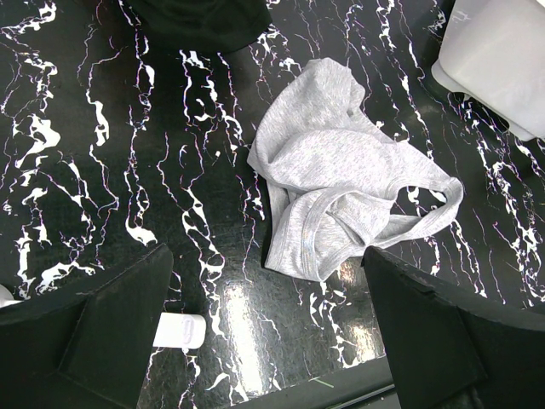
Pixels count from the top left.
Robot, how far forward along the tool axis is the grey cloth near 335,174 from your fingertips? Use metres. Return JSON. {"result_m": 0.175}
In this wrist-cam shot, is the grey cloth on the left or the right side of the fingers? Return JSON. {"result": "right"}
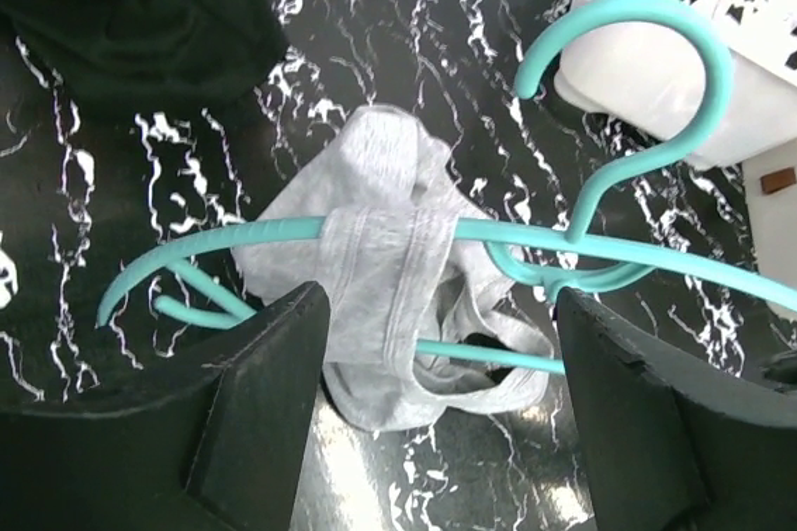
Robot, how far forward along the tool axis is the grey cloth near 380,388 from your fingertips? Use metres. Return JSON. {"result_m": 0.064}
In this wrist-cam shot, is the grey cloth on the left or the right side of the fingers? Return JSON. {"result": "left"}
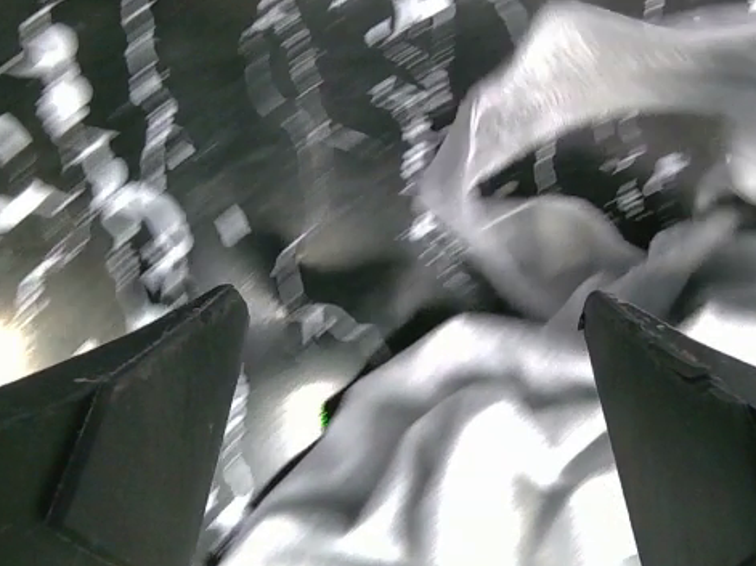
In this wrist-cam shot, is the grey cloth near 458,485 on the left or the right side of the fingers? Return JSON. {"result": "right"}
